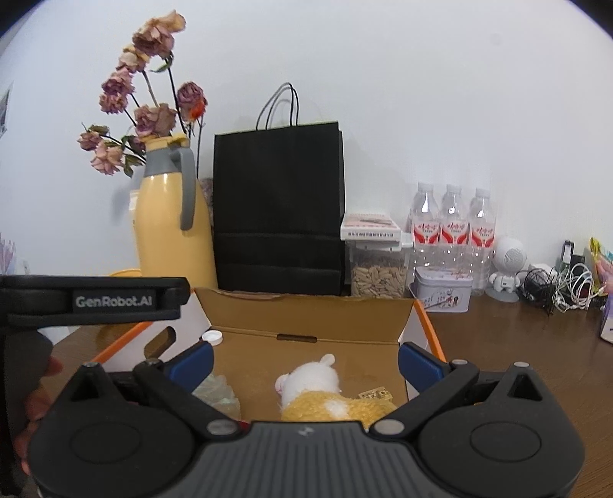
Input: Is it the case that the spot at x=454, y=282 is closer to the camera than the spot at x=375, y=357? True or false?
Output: false
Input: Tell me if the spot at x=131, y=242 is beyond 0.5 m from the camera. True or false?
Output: true
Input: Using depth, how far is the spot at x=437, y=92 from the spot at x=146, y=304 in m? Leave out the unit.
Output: 0.634
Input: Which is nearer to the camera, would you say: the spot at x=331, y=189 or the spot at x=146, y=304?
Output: spot at x=146, y=304
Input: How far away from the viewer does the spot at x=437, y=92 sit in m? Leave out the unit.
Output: 0.462
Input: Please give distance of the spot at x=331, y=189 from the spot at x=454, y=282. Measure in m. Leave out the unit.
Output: 0.268
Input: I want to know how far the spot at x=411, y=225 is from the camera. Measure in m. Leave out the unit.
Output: 0.537
